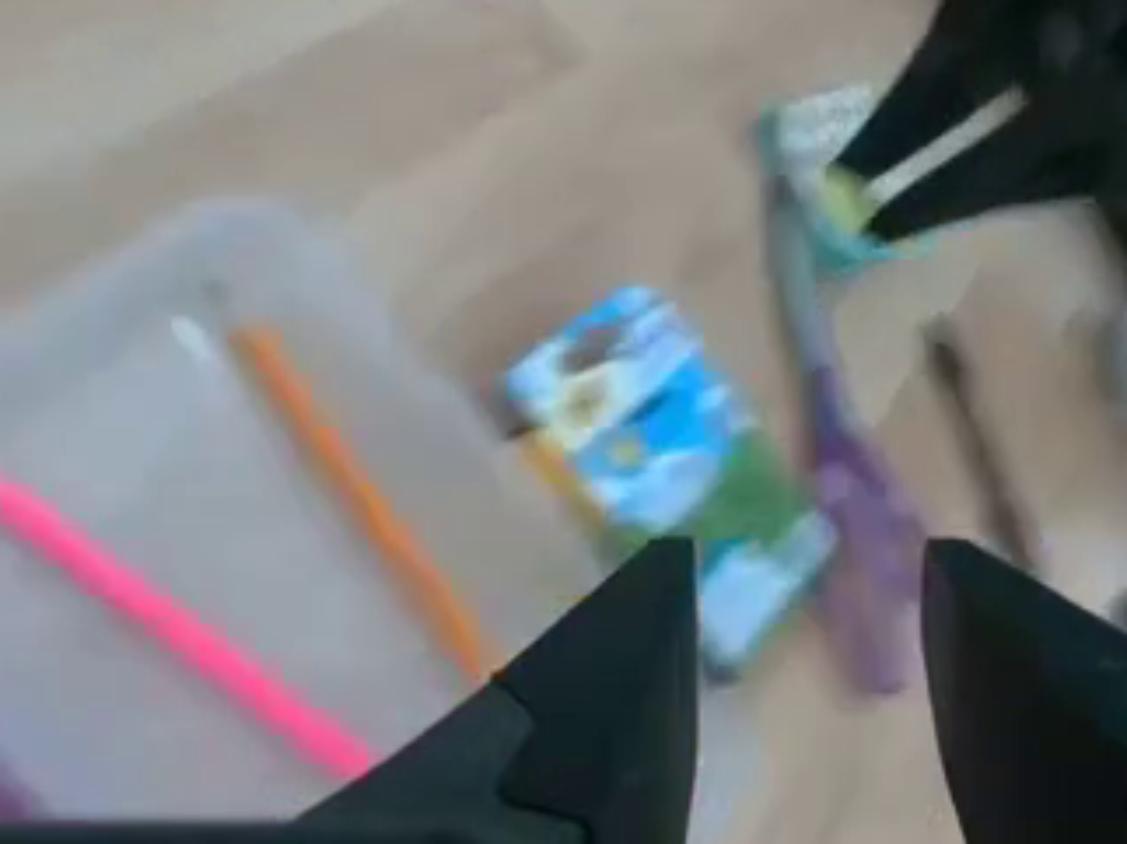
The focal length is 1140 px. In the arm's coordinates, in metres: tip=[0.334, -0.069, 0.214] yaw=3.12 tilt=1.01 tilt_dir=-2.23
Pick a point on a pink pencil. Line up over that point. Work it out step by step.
Pink pencil: at (15, 506)
Spot straight below the gripper: (110, 752)
Offset right in the image ≈ -0.031 m
Offset up in the image ≈ 0.051 m
Image right, in the arm's axes = (cos(yaw), sin(yaw)) = (cos(3.12), sin(3.12)) = (-1.000, 0.022)
Image up, in the arm's axes = (-sin(yaw), cos(yaw)) = (-0.022, -1.000)
Move = offset right * image right + offset up * image up = -0.031 * (-1.000, 0.022) + 0.051 * (-0.022, -1.000) = (0.030, -0.052) m
Target = tip + move = (0.334, -0.069) + (0.030, -0.052) = (0.364, -0.121) m
Length of the move = sqrt(0.030^2 + (-0.052)^2) = 0.060 m
Lined up before moving (within 0.02 m)? 0.060 >= 0.02, so no
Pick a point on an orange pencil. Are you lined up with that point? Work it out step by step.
Orange pencil: at (257, 344)
Spot straight below the gripper: (110, 752)
Offset right in the image ≈ 0.017 m
Offset up in the image ≈ 0.108 m
Image right, in the arm's axes = (cos(yaw), sin(yaw)) = (cos(3.12), sin(3.12)) = (-1.000, 0.022)
Image up, in the arm's axes = (-sin(yaw), cos(yaw)) = (-0.022, -1.000)
Move = offset right * image right + offset up * image up = 0.017 * (-1.000, 0.022) + 0.108 * (-0.022, -1.000) = (-0.019, -0.108) m
Target = tip + move = (0.334, -0.069) + (-0.019, -0.108) = (0.315, -0.177) m
Length of the move = sqrt((-0.019)^2 + (-0.108)^2) = 0.110 m
Lined up (within 0.02 m)? 0.110 >= 0.02, so no
